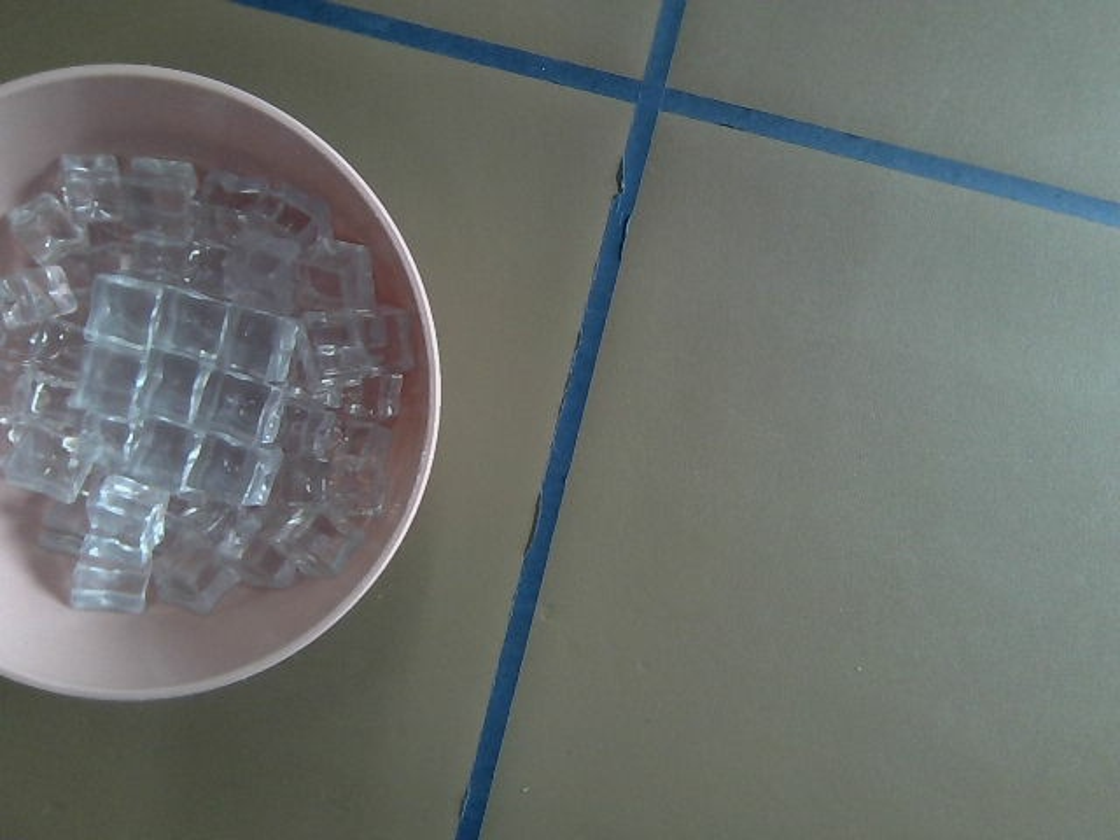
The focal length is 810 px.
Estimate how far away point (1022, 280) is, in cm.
35.2
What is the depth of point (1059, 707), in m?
0.36
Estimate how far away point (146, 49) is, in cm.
34.3
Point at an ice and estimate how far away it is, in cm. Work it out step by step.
Pixel: (44, 228)
Opposite edges: (26, 205), (64, 253)
Apparent size = sqrt((64 - 26)^2 + (253 - 205)^2) = 61 px
Real size: about 2.1 cm
Depth = focal length * real size / apparent size = 810 * 2.1 / 61 = 27.9 cm
